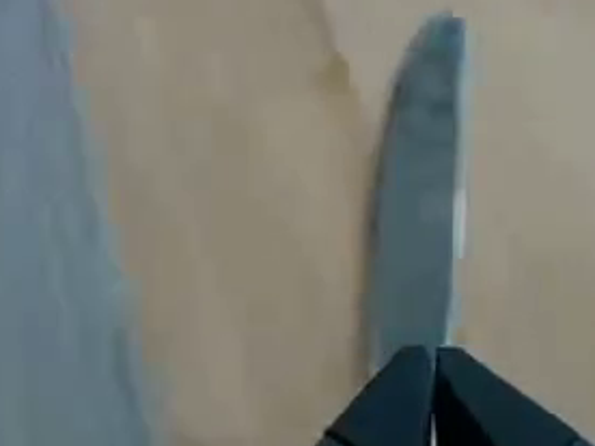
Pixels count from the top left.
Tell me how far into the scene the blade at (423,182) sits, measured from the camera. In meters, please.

0.179

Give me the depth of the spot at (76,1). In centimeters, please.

20.6

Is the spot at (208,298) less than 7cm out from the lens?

no

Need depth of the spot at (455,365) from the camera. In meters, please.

0.093

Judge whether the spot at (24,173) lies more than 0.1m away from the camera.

yes

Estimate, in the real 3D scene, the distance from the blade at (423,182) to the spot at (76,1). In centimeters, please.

10.9

